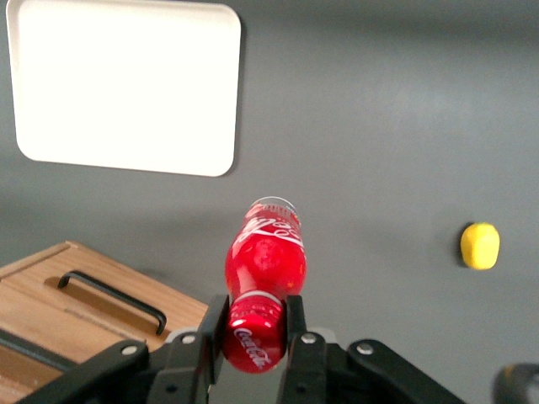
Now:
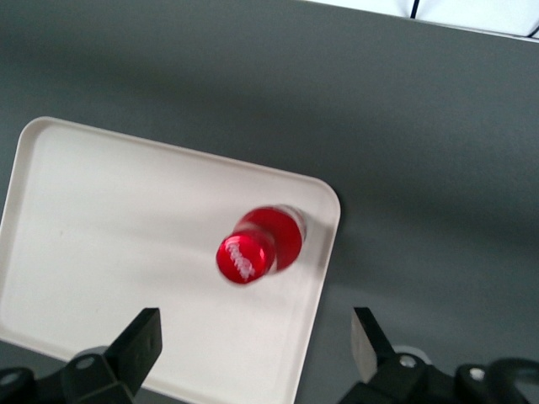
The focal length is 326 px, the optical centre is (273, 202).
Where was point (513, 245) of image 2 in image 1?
[353, 32]
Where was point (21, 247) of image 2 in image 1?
[27, 95]
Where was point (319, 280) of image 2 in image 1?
[235, 78]
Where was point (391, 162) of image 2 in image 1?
out of view
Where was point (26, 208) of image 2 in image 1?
[22, 65]
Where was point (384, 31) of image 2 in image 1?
out of view
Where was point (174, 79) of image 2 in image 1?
out of view
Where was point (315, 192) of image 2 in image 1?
[222, 17]
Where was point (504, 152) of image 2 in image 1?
out of view
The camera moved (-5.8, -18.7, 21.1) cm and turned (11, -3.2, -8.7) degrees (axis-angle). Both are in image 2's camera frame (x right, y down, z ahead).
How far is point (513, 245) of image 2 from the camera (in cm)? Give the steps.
Same point in image 1: (353, 32)
Lens distortion: small
With the camera's turn undone = (353, 32) rotated by (-11, 3.2, 8.7) degrees = (385, 117)
Parallax in x = 385 − 513 = -128 px
Pixels from centre = 385 − 273 = 112 px
Depth = (focal length × move right − pixels from centre × move ahead) ÷ parallax = (326 × (-5.8) − 112 × 21.1) ÷ (-128) = (-1890.8 − 2363.2) ÷ (-128) = -4254 ÷ (-128) = 33.2 cm
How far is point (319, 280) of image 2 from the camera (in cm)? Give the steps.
Same point in image 1: (235, 78)
Lens distortion: small
With the camera's turn undone = (235, 78) rotated by (-11, 3.2, 8.7) degrees = (268, 143)
Parallax in y = 143 − 280 = -137 px
Pixels from centre = 143 − 202 = -59 px
Depth = (focal length × move down − pixels from centre × move ahead) ÷ parallax = (326 × (-18.7) − (-59) × 21.1) ÷ (-137) = (-6096.2 − (-1244.9)) ÷ (-137) = -4851.3 ÷ (-137) = 35.4 cm
